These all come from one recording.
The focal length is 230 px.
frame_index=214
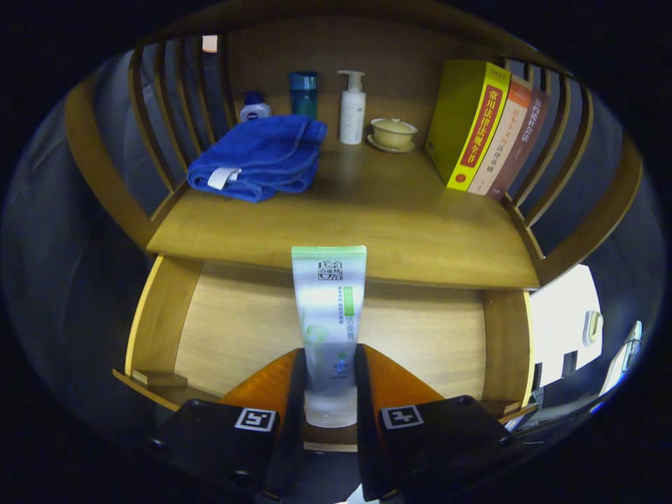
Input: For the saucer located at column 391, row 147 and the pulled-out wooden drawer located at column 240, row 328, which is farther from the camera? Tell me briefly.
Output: The saucer is deeper.
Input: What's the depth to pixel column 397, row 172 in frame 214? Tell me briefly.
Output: I'd estimate 347mm.
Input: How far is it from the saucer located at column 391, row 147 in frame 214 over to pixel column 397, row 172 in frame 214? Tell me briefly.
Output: Best guess: 74mm.
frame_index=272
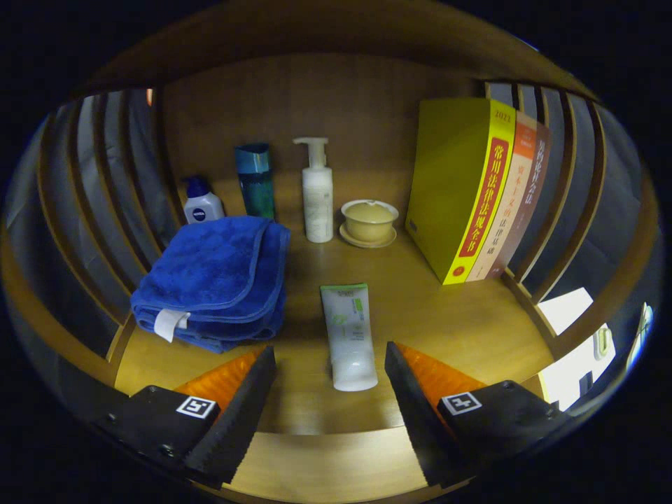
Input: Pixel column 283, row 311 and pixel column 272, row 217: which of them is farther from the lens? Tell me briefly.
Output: Pixel column 272, row 217, by depth.
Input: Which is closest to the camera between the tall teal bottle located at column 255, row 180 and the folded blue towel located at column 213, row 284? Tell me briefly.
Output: It looks like the folded blue towel is nearer.
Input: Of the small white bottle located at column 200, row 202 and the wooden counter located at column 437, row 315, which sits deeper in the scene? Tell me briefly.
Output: The small white bottle sits farther back.
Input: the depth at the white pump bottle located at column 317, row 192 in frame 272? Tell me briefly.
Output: It's roughly 321mm from the lens.
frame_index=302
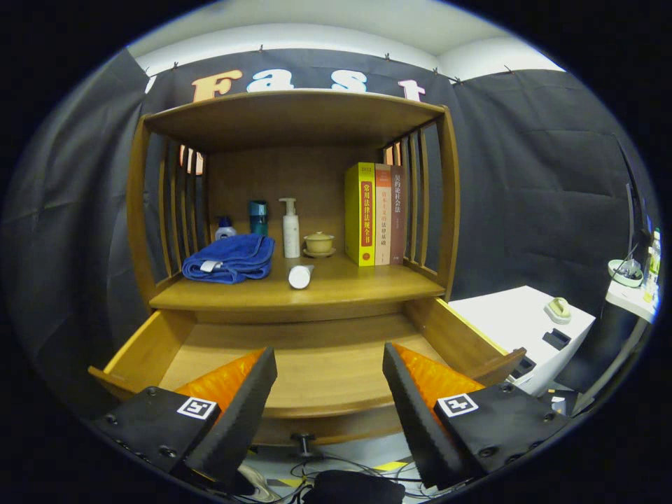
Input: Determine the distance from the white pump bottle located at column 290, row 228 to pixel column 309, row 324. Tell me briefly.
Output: I get 302mm.
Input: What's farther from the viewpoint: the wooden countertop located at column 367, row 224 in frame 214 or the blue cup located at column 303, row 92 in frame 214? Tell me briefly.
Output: The more distant is the blue cup.
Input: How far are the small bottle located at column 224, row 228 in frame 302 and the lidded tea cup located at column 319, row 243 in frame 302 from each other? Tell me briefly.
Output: About 277mm apart.
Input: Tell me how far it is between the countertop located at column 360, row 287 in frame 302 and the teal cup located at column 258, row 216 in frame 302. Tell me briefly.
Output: Close to 374mm.
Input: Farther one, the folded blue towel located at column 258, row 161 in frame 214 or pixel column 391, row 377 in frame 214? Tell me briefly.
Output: Farther: the folded blue towel located at column 258, row 161 in frame 214
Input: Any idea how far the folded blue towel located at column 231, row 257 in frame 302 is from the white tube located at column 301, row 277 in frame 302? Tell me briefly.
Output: About 165mm.
